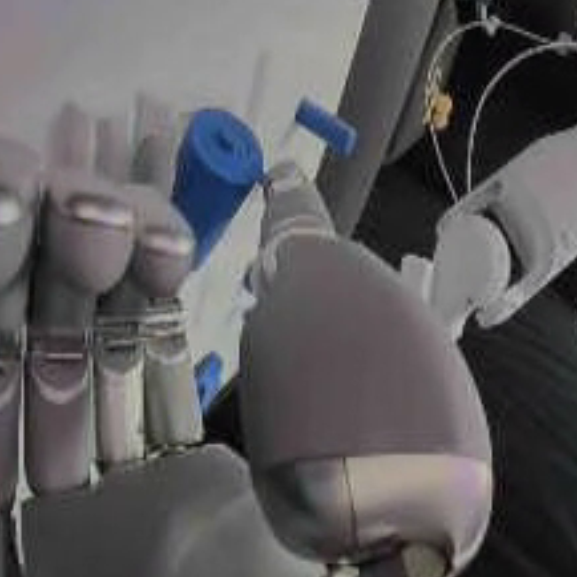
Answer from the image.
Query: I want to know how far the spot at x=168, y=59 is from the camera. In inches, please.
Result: 5.1 inches
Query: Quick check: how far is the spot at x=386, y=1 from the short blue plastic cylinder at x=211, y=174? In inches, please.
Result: 12.3 inches
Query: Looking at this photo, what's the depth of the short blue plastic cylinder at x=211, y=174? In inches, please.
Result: 5.3 inches
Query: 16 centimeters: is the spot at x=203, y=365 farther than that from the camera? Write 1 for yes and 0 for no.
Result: 1
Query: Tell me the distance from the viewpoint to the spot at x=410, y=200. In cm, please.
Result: 234.0 centimeters
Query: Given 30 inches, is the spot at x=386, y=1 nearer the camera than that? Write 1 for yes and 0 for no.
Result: 1
